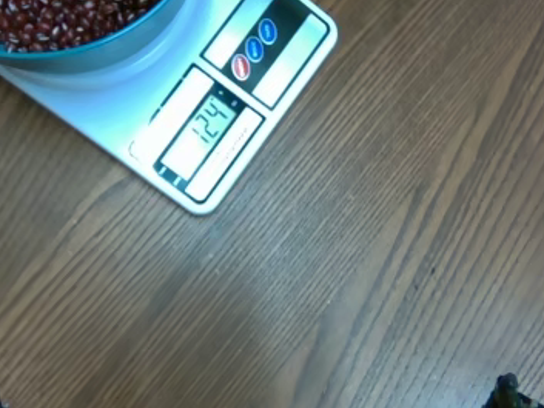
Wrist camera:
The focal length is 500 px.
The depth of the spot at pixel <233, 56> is 12.2in.
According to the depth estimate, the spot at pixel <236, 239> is 12.4in from the camera.
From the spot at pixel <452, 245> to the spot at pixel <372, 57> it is 5.3in.
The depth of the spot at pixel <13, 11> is 10.5in.
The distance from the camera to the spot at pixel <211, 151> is 12.0in.
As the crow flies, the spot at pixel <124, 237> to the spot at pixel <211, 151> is 3.0in.
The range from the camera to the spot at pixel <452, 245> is 13.0in.
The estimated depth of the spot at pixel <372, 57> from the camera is 13.5in.
